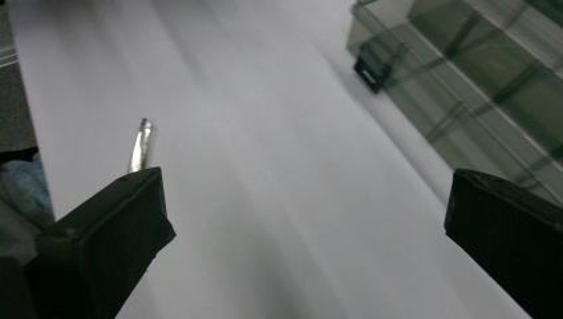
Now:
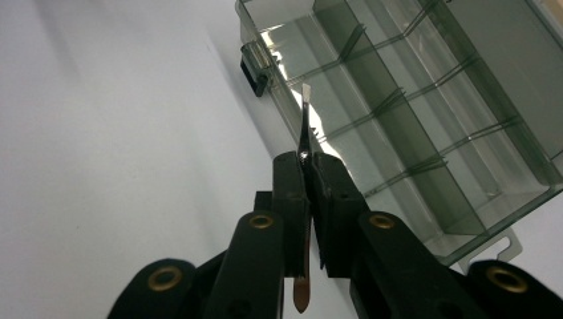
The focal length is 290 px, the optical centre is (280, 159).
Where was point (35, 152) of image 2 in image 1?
[174, 157]
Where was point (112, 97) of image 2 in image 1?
[237, 105]
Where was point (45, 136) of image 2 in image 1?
[182, 142]
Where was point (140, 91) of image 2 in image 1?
[262, 98]
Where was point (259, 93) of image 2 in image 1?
[377, 89]
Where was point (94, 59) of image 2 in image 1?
[219, 75]
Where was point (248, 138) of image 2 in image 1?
[372, 133]
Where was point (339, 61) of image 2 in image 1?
[445, 58]
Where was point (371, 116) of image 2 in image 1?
[491, 103]
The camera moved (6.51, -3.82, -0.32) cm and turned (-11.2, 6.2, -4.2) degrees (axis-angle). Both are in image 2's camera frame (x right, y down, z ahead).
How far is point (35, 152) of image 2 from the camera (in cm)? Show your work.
In image 1: (174, 157)
Lens distortion: small
With the camera's turn undone = (174, 157) rotated by (11.2, -6.2, 4.2) degrees = (136, 88)
Shift in x = 136 - 35 = 101 px
Pixels from centre = 136 - 280 = -144 px
Depth = (focal length * move right - pixels from centre * move ahead) / shift = (290 * 6.51 - (-144) * (-0.32)) / 101 = (1887.9 - 46.08) / 101 = 1841.82 / 101 = 18.2 cm
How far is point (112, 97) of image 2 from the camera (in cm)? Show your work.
In image 1: (237, 105)
Lens distortion: small
With the camera's turn undone = (237, 105) rotated by (11.2, -6.2, 4.2) degrees = (207, 37)
Shift in x = 207 - 112 = 95 px
Pixels from centre = 207 - 280 = -73 px
Depth = (focal length * move right - pixels from centre * move ahead) / shift = (290 * 6.51 - (-73) * (-0.32)) / 95 = (1887.9 - 23.36) / 95 = 1864.54 / 95 = 19.6 cm
